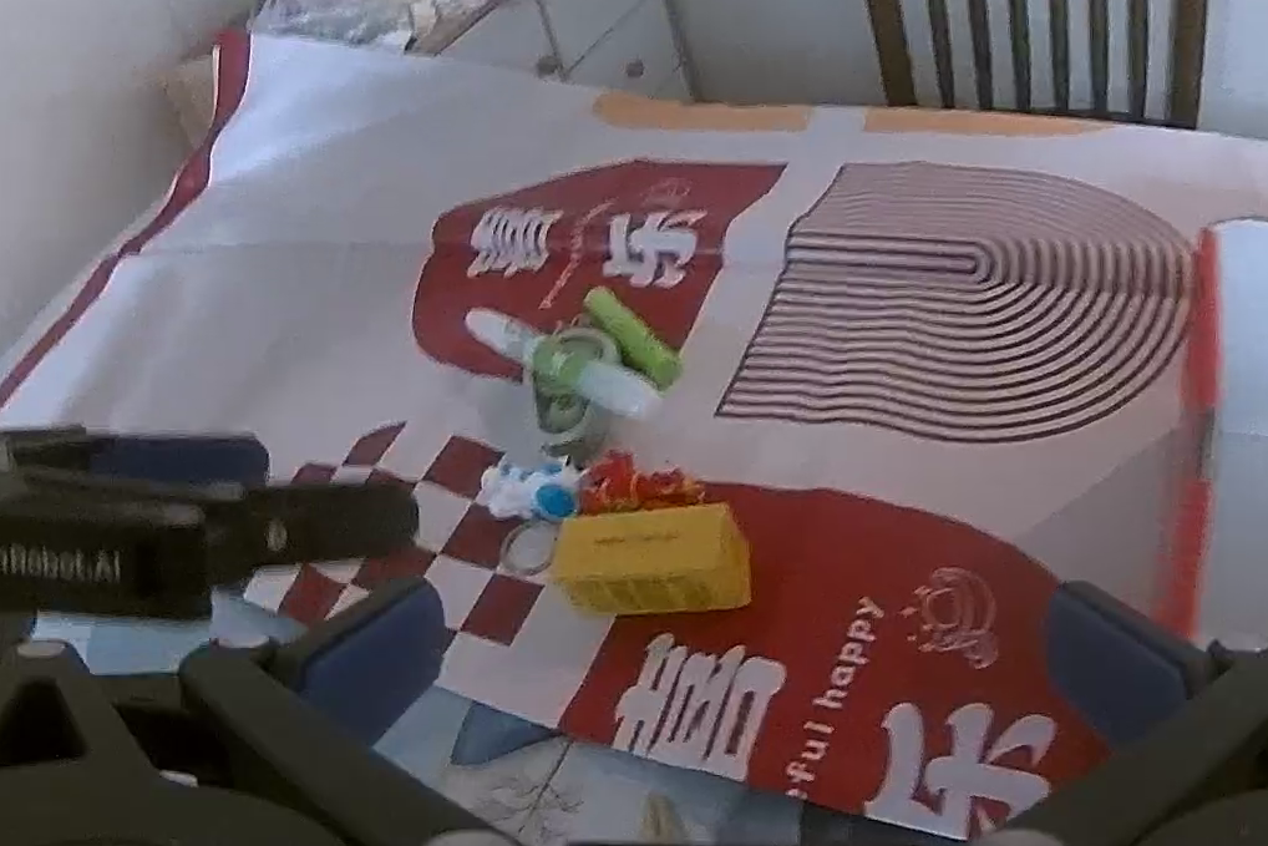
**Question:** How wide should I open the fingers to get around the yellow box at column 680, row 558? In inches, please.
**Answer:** 1.6

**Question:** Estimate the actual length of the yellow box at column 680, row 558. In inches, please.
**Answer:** 3.1

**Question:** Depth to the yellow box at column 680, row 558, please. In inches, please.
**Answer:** 13.6

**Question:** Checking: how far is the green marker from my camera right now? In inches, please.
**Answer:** 18.5

